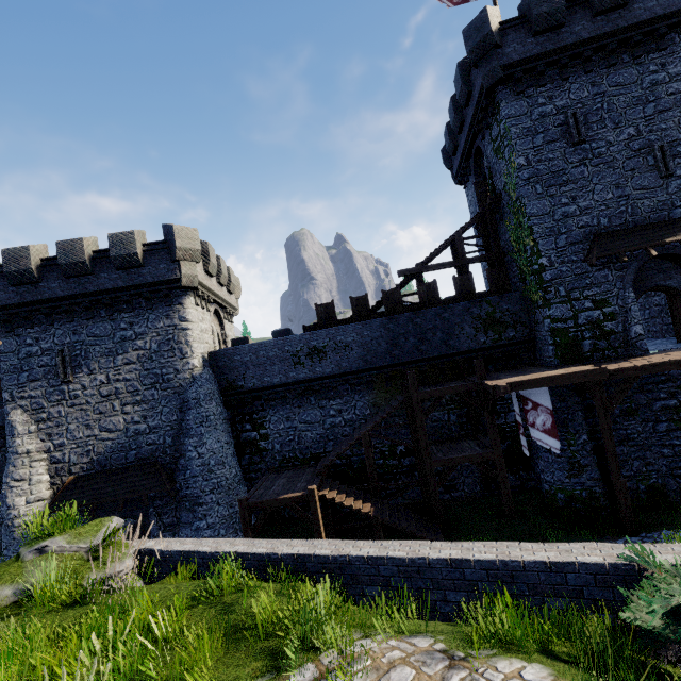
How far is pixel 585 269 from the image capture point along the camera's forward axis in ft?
51.2

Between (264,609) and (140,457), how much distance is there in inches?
618

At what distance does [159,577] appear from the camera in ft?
26.7

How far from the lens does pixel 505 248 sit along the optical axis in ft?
64.2

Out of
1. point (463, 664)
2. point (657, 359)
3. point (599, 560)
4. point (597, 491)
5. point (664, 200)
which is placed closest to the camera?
point (463, 664)

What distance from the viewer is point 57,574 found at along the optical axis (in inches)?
272

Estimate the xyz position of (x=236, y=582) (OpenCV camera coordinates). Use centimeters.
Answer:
(-180, 420, 591)

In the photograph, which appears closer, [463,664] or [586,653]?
[463,664]

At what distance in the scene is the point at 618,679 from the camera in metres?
3.65

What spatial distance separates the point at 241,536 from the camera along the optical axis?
17.1 meters

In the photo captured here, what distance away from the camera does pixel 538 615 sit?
480 cm

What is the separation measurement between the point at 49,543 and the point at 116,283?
13.6 m

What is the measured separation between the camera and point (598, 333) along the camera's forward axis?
15438 millimetres

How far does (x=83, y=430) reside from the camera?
17.4 m

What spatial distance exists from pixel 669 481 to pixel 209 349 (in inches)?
892

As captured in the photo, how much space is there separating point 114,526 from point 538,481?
18140mm

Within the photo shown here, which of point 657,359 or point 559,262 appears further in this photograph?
point 559,262

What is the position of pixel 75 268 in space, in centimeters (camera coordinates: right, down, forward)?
(-1334, -361, 1711)

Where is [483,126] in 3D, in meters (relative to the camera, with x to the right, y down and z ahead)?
(8.12, -12.17, 19.33)

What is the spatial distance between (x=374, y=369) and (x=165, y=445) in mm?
11593

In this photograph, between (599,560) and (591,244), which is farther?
(591,244)

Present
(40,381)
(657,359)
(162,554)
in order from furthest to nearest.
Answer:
(40,381) > (657,359) > (162,554)

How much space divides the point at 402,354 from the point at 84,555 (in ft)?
48.5
